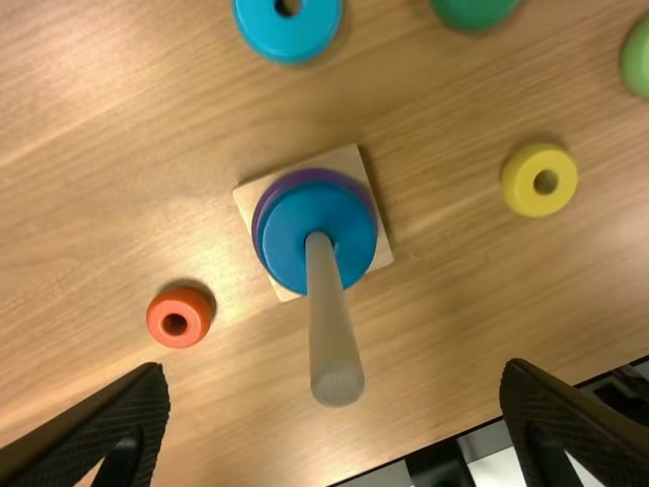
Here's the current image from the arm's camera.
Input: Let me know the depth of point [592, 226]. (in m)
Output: Approximately 0.291 m.
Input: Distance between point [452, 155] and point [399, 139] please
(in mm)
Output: 39 mm
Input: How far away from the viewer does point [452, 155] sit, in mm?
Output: Point [452, 155] sits about 271 mm away.
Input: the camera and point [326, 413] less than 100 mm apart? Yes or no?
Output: no
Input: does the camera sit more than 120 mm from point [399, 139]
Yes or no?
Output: yes
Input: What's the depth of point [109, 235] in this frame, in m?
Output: Looks like 0.273 m.
